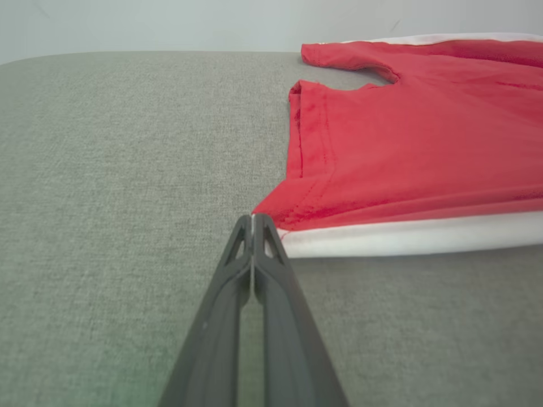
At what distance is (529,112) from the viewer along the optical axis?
220 millimetres

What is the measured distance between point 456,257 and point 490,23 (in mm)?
589

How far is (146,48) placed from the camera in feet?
1.564

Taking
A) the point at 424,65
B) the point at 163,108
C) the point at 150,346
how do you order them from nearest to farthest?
the point at 150,346
the point at 163,108
the point at 424,65

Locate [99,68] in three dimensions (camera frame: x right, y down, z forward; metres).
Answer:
(-0.170, -0.135, 0.258)

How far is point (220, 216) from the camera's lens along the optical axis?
13.4 cm

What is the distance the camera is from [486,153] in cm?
17.7

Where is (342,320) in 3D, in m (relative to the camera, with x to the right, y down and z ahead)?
(0.028, 0.046, 0.107)

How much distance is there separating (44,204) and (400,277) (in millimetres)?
179

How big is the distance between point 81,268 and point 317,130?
157 millimetres

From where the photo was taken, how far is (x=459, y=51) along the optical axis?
0.305 m

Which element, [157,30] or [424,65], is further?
[157,30]

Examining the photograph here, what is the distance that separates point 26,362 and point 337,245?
0.430ft

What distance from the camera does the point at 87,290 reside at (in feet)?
0.347

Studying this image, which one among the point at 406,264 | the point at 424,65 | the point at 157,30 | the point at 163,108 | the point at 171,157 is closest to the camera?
the point at 406,264

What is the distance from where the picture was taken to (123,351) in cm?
9.3

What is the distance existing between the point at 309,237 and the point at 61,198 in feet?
0.427

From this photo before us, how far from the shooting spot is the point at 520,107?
22.5 cm

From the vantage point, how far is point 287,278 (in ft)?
0.249

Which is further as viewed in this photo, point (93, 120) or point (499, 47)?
point (499, 47)

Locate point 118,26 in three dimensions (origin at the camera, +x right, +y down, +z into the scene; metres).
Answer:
(-0.262, -0.305, 0.450)

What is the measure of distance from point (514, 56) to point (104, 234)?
409 mm

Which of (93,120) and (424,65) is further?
(424,65)
